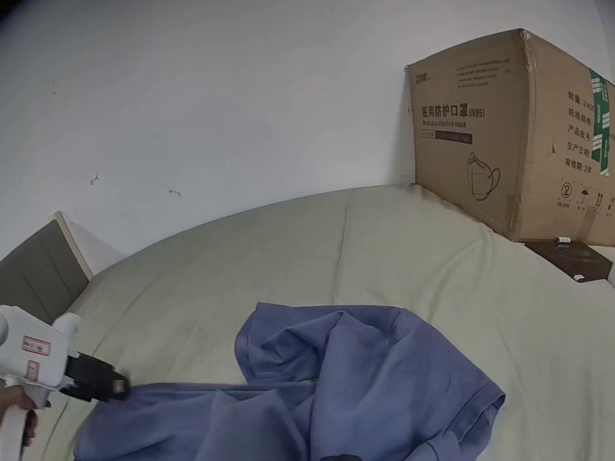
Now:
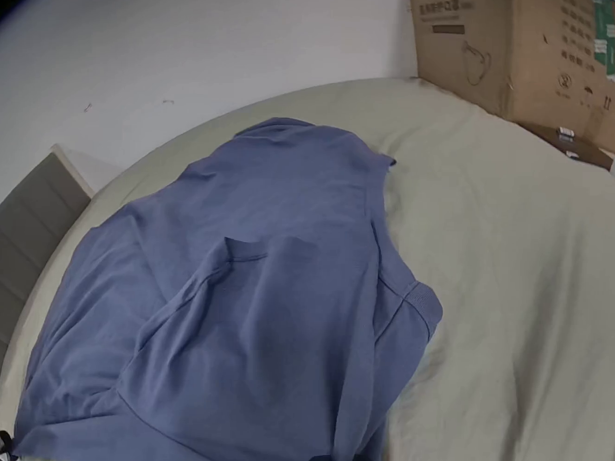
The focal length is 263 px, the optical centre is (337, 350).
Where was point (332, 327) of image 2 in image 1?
out of view
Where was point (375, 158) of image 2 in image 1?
[429, 335]
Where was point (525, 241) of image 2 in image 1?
[565, 420]
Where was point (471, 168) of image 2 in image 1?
[510, 331]
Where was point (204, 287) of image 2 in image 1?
out of view
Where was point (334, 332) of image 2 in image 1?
out of view
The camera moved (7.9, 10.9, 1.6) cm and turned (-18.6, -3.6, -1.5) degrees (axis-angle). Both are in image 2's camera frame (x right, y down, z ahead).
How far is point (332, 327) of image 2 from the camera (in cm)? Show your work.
In image 1: out of view, so can't triangulate
Estimated depth ≈ 17.0 cm
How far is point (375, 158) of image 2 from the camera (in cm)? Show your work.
In image 1: (429, 335)
Lens distortion: too large to triangulate
Estimated depth ≈ 23.8 cm
